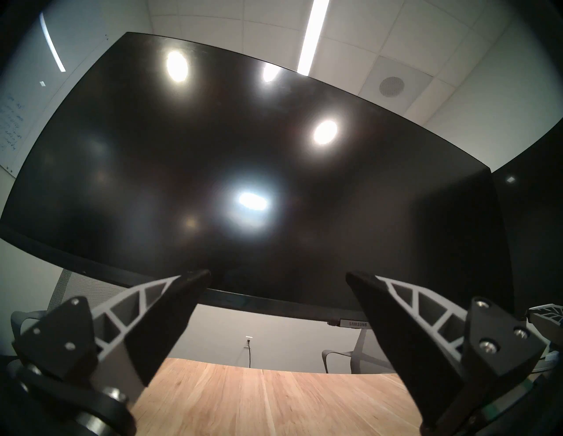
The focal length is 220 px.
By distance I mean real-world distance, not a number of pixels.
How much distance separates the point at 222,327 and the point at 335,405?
2035mm

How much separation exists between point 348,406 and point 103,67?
801 mm

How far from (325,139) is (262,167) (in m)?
0.106

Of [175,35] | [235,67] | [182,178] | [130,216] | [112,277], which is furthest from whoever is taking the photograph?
[175,35]

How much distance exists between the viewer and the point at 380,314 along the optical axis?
0.082m

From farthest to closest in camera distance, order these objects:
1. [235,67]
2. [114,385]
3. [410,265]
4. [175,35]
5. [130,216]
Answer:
[175,35] > [235,67] > [410,265] > [130,216] > [114,385]

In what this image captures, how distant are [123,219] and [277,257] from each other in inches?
6.02

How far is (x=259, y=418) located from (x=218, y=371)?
0.270 meters

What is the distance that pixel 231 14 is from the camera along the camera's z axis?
5.118 ft

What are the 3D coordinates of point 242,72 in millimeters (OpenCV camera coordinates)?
(-55, -212, 294)

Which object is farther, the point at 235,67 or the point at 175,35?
the point at 175,35

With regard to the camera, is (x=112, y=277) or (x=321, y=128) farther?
(x=321, y=128)

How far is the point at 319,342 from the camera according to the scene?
2.320 m

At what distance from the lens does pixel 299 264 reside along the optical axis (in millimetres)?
220

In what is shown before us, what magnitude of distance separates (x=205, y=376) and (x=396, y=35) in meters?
2.464

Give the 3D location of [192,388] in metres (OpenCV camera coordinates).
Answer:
(-0.196, 0.384, 0.415)

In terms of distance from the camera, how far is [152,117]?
0.228 meters

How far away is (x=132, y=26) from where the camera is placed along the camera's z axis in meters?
1.404

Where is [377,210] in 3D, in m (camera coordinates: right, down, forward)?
(0.127, -0.008, 0.274)

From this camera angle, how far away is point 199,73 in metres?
0.271

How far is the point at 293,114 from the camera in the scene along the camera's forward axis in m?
0.290

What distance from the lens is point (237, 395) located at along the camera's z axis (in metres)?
0.428
